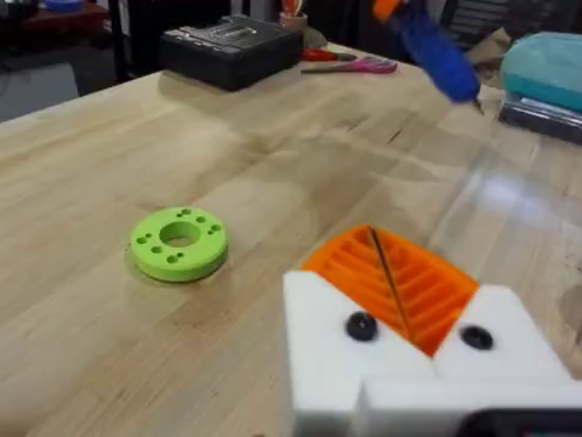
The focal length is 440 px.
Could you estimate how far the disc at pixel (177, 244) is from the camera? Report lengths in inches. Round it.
16 in
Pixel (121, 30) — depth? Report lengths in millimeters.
2581 mm
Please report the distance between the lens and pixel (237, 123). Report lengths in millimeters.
642 mm
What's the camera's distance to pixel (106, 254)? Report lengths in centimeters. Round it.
40 cm
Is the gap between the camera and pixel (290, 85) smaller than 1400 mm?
yep
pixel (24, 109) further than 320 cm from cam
nope
